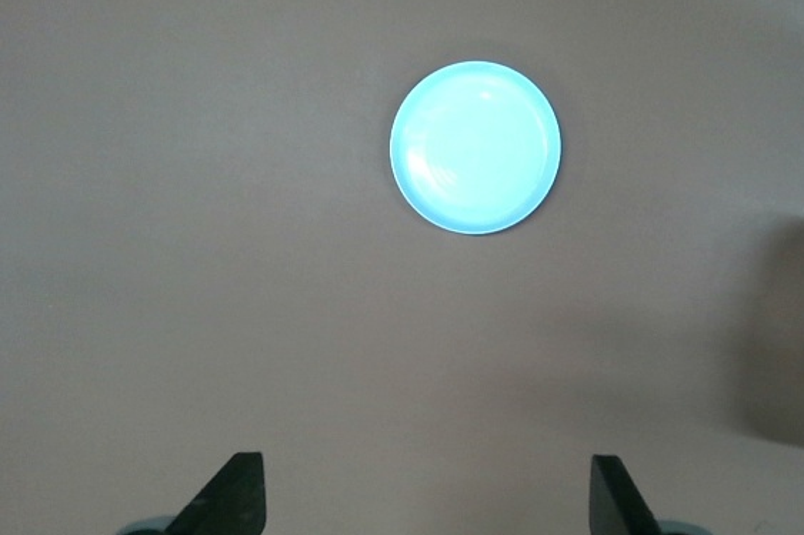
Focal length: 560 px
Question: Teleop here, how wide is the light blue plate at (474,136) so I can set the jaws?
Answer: 18.5 cm

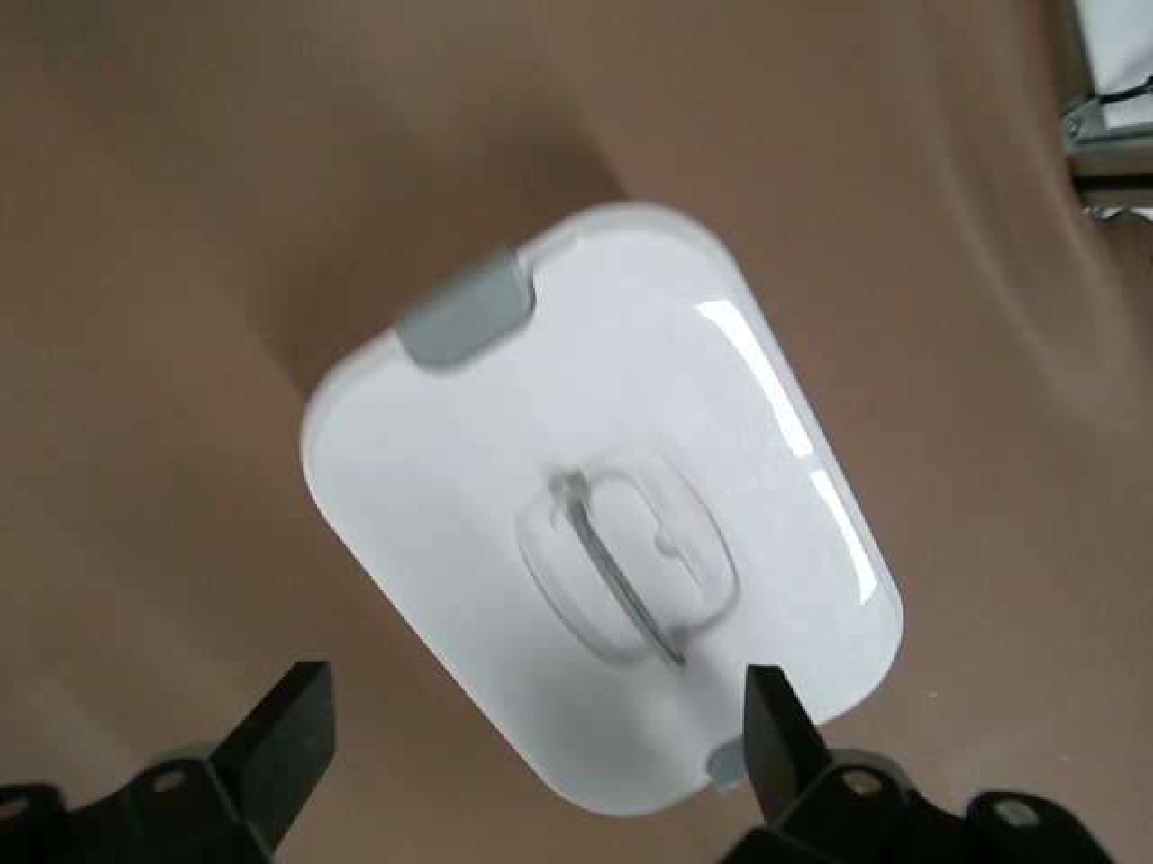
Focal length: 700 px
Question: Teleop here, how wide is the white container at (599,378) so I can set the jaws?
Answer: 23.7 cm

